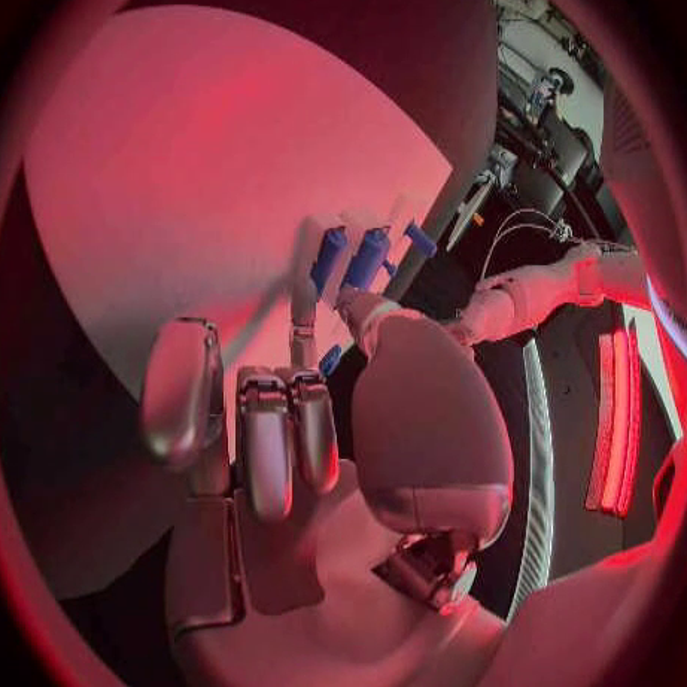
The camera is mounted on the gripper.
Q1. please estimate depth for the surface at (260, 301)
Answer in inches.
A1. 4.6 in.

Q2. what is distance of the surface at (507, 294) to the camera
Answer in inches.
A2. Roughly 13.9 in from the viewpoint.

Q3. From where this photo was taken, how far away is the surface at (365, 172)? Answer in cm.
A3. Its depth is about 11.3 cm.

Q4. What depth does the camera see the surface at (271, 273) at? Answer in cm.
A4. The camera is 10.9 cm from the surface at (271, 273).

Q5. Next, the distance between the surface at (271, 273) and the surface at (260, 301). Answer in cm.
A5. Best guess: 1.7 cm.

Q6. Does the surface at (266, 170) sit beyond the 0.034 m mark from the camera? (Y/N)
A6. Y.

